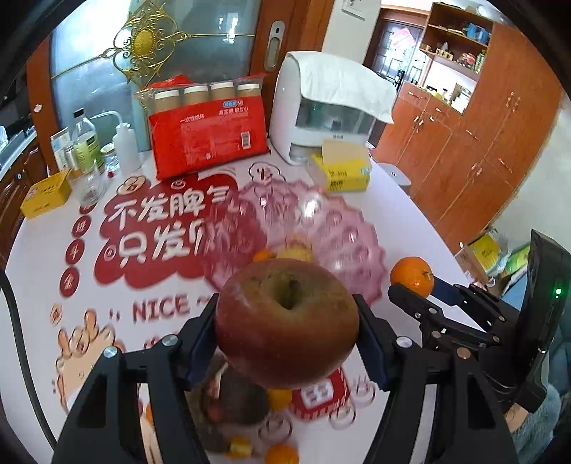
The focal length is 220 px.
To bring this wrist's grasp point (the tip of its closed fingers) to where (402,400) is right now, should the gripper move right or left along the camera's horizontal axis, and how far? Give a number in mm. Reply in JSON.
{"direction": "right", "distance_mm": 34}

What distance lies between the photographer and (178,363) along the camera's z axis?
0.209ft

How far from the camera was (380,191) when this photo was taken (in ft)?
1.845

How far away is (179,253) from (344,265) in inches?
10.77

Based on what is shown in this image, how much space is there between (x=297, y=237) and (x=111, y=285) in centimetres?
33.9

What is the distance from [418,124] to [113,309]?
2.261 meters

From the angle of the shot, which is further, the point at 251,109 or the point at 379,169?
the point at 379,169

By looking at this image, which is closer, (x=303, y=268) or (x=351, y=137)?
(x=303, y=268)

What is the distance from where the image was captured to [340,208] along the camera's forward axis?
1.261ft

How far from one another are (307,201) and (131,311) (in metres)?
0.353

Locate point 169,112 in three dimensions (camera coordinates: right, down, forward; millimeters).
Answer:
(-231, -261, 342)

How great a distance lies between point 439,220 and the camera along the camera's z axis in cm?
157.5

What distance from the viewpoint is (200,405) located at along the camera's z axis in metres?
0.179

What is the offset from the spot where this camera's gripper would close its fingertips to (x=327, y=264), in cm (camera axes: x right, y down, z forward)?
(7.3, 0.3, 23.5)

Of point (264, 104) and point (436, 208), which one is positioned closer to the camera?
point (264, 104)

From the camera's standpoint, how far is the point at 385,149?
76.66 inches

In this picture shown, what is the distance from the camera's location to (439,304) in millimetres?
358

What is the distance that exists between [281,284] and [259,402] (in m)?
0.184

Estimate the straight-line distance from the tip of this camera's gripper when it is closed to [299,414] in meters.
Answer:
0.209

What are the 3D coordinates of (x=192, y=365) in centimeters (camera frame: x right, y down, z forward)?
(-3.2, 4.4, 6.4)

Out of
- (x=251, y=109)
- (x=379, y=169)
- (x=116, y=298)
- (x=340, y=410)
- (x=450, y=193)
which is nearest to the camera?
(x=340, y=410)

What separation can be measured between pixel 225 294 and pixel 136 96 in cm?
48.6

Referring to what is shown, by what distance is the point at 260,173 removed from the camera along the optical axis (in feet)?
1.663

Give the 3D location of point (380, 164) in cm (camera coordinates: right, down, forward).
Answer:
(69.5, -56.0, 140.3)

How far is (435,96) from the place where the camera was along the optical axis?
1.225 meters

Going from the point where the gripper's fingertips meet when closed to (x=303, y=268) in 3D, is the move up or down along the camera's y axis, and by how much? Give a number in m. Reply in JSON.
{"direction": "up", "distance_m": 0.023}

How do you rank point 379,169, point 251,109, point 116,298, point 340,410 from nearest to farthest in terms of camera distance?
1. point 340,410
2. point 116,298
3. point 251,109
4. point 379,169
